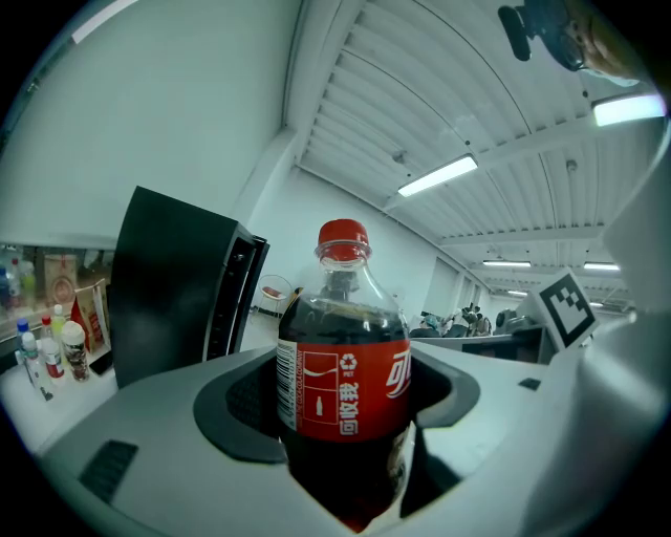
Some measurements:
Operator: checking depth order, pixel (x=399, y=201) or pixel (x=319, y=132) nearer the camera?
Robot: pixel (x=319, y=132)
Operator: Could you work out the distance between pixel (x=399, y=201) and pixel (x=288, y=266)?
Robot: ~232 cm
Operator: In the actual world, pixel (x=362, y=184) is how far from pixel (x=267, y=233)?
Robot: ~198 cm
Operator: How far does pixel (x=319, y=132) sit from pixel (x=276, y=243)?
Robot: ~186 cm
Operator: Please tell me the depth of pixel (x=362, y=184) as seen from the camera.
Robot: ~284 cm
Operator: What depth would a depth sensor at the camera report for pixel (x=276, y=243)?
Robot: ~256 cm
